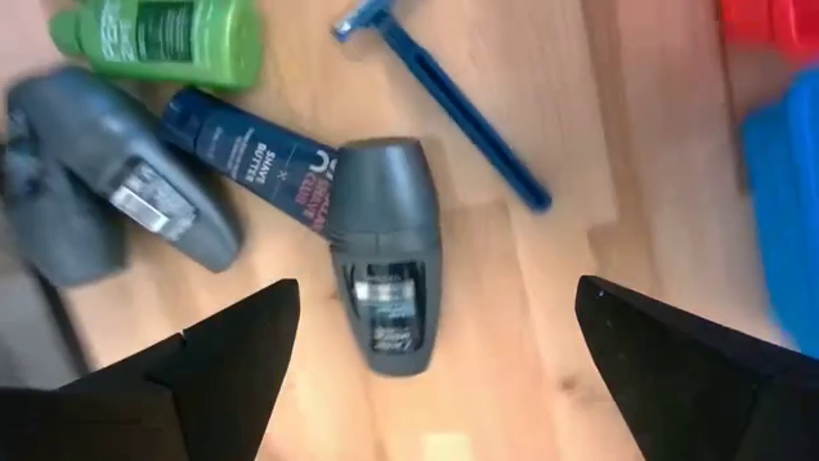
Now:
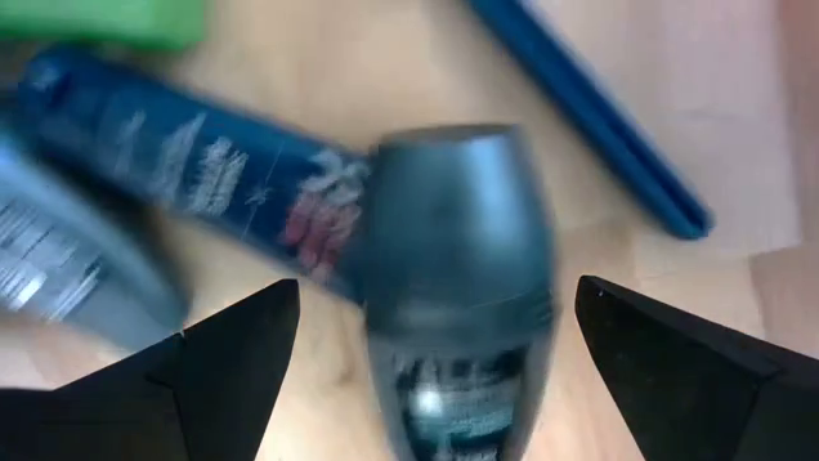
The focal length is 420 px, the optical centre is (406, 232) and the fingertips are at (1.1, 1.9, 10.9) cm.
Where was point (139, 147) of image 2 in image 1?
[219, 146]
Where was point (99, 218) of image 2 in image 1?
[197, 184]
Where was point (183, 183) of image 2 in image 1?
[241, 167]
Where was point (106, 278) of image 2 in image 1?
[198, 221]
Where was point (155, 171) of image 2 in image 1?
[227, 159]
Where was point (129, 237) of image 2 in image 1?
[211, 197]
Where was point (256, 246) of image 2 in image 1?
[280, 205]
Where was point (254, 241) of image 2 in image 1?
[279, 202]
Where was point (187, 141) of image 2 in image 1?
[248, 142]
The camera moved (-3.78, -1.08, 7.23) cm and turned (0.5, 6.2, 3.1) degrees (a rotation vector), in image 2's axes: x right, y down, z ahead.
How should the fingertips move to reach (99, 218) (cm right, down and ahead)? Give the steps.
Match in image 1: (197, 184)
Lens distortion: small
With the camera's turn undone = (197, 184) rotated by (-0.5, -6.2, -3.1) degrees = (135, 198)
Parallax in x = 135 − 99 = 36 px
Pixels from centre = 135 − 406 = -271 px
Depth = (focal length × move right − pixels from centre × move ahead) ÷ parallax = (420 × (-3.78) − (-271) × 7.23) ÷ 36 = (-1587.6 − (-1959.33)) ÷ 36 = 371.73 ÷ 36 = 10.3 cm
Right of the camera = (x − centre x) × depth ÷ focal length = (99 − 406) × 10.3 ÷ 420 = -7.5 cm
Down from the camera = (y − centre y) × depth ÷ focal length = (218 − 232) × 10.3 ÷ 420 = -0.3 cm
From the fingertips = (right, down, depth) − fingertips = (-7.5, -0.3, 10.3) − (1.1, 1.9, 10.9) = (-8.6, -2.2, -0.6) cm
Between the fingers? no
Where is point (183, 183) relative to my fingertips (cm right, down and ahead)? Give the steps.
Match in image 1: (241, 167)
Lens distortion: small
With the camera's turn undone = (241, 167) rotated by (-0.5, -6.2, -3.1) degrees = (183, 178)
Parallax in y = 178 − 183 = -5 px, too small to triangulate
Depth ≈ 10.3 cm
Right of the camera = (x − centre x) × depth ÷ focal length = (183 − 406) × 10.3 ÷ 420 = -5.5 cm
Down from the camera = (y − centre y) × depth ÷ focal length = (183 − 232) × 10.3 ÷ 420 = -1.2 cm
From the fingertips = (right, down, depth) − fingertips = (-5.5, -1.2, 10.3) − (1.1, 1.9, 10.9) = (-6.6, -3.1, -0.6) cm
Between the fingers? no
